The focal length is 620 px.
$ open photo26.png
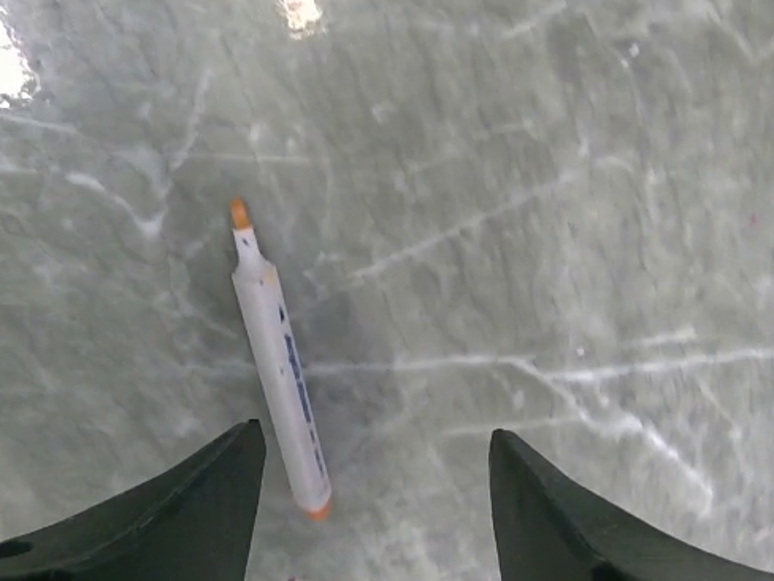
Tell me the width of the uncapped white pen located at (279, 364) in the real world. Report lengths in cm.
1.3 centimeters.
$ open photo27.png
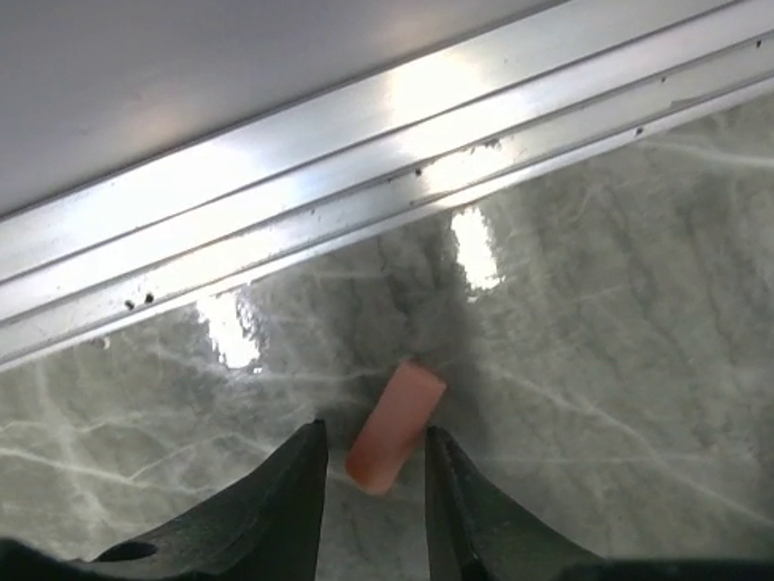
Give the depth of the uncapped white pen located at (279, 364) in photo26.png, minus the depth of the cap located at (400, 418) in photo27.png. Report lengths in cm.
4.9 centimeters.
